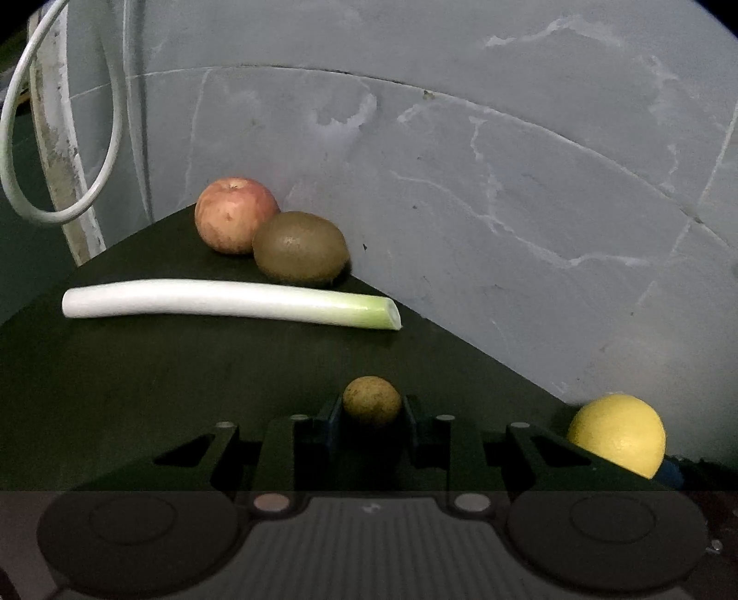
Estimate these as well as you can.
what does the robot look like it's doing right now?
It seems to be picking up or placing a small round item on a dark surface.
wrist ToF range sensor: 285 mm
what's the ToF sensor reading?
285 mm
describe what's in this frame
A gripper has a small round brownish item between its fingers, over a dark surface with an apple, a brown kiwi-like fruit, a leek stalk and a yellow fruit near a grey marbled wall.
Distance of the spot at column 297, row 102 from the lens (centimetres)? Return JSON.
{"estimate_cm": 19.7}
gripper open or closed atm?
Partly open, around a small item
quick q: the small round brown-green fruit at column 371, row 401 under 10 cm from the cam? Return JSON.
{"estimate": false}
